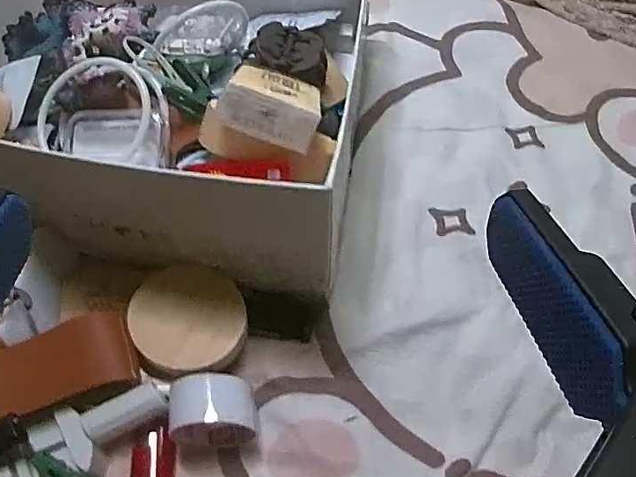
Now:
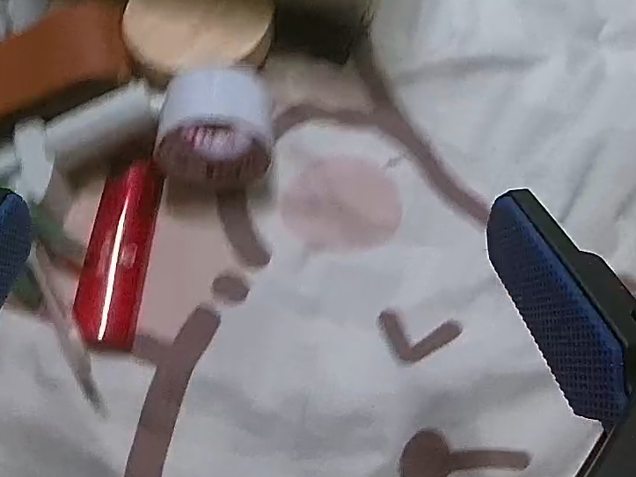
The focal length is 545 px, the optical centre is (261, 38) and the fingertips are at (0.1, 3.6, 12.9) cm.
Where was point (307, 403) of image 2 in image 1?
out of view
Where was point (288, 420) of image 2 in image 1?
out of view
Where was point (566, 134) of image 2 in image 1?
[496, 372]
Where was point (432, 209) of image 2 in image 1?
[383, 451]
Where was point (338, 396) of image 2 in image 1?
out of view
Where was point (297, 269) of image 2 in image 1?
out of view
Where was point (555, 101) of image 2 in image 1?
[487, 347]
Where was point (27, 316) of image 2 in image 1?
out of view
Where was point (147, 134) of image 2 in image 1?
[160, 416]
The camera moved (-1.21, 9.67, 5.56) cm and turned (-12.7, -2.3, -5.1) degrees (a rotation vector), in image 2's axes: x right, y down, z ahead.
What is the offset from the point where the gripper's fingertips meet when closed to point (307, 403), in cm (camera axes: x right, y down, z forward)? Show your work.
Match in image 1: out of view, so can't triangulate
Depth: about 14.5 cm
Right of the camera: about 1.5 cm
Down from the camera: about 11.6 cm
From the fingertips = (right, down, depth) - fingertips = (1.5, 11.6, 14.5) - (0.1, 3.6, 12.9) = (1.4, 8.0, 1.6) cm
Would closing now pinch that exact spot? no
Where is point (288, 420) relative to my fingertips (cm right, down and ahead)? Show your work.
Match in image 1: out of view, so can't triangulate
Depth: about 14.2 cm
Right of the camera: about 0.9 cm
Down from the camera: about 12.1 cm
From the fingertips = (right, down, depth) - fingertips = (0.9, 12.1, 14.2) - (0.1, 3.6, 12.9) = (0.8, 8.5, 1.3) cm
Would closing now pinch that exact spot? no
